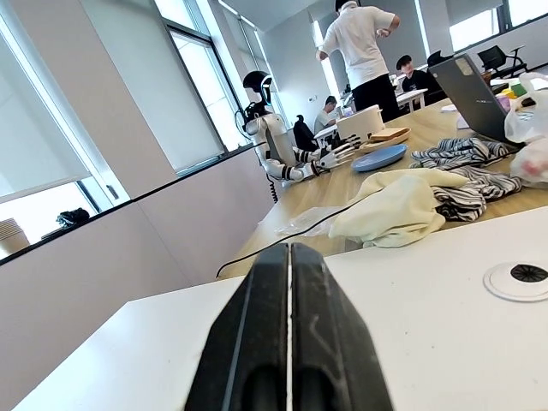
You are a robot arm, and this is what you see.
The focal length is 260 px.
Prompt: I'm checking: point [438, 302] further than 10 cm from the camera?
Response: yes

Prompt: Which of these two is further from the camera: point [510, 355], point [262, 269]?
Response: point [510, 355]

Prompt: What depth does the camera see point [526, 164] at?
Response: 41.3 cm

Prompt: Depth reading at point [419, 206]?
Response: 39.4 cm

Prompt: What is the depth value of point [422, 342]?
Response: 24.0 cm

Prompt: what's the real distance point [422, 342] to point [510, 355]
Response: 6.4 cm

